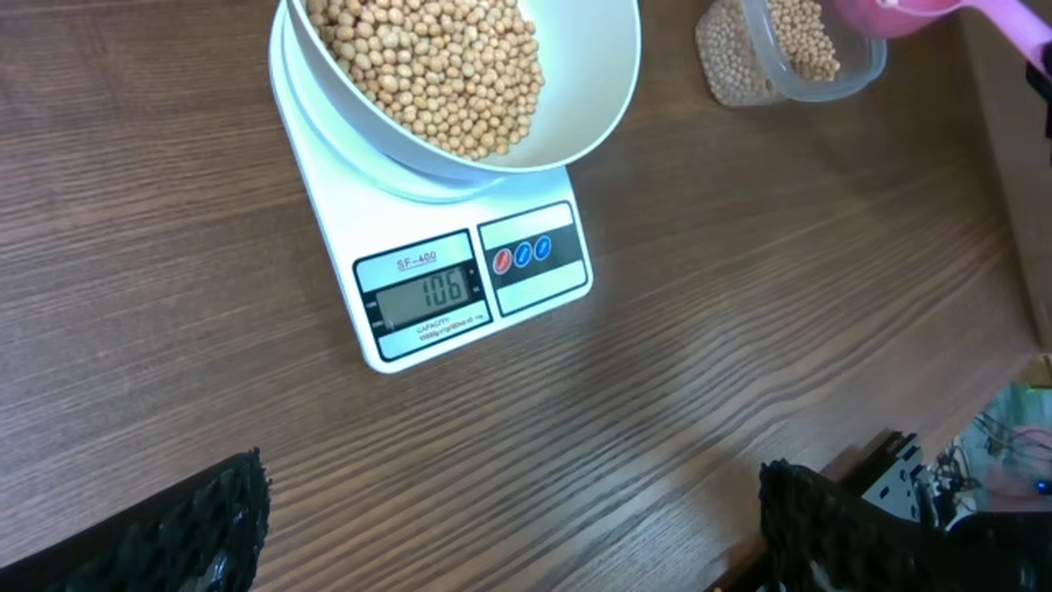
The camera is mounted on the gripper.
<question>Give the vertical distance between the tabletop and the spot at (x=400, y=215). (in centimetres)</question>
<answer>2.3cm</answer>
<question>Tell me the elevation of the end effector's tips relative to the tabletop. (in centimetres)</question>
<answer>20.6cm</answer>
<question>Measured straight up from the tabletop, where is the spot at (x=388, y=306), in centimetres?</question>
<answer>1.8cm</answer>
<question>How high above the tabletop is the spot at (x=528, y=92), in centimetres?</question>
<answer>4.4cm</answer>
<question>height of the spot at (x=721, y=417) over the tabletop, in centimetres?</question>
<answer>0.0cm</answer>
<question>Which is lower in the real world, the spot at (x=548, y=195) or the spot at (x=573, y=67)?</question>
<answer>the spot at (x=548, y=195)</answer>
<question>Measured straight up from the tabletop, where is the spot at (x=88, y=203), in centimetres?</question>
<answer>0.0cm</answer>
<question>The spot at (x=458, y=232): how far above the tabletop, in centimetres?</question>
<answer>2.2cm</answer>
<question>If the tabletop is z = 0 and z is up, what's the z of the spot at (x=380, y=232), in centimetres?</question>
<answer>2.2cm</answer>
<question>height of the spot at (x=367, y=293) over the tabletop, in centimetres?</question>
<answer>1.9cm</answer>
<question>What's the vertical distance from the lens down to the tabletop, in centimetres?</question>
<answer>29.3cm</answer>
